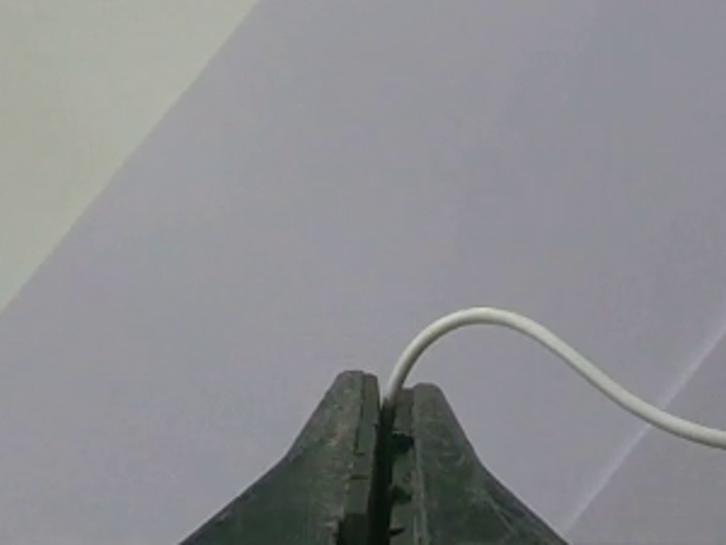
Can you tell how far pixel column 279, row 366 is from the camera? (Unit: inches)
25in.

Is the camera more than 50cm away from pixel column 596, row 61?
Yes.

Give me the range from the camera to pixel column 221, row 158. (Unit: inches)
26in.

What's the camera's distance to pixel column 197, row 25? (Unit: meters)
0.76m.

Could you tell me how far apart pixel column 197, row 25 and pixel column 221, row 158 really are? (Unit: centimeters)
15cm.

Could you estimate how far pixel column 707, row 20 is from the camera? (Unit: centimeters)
64cm.

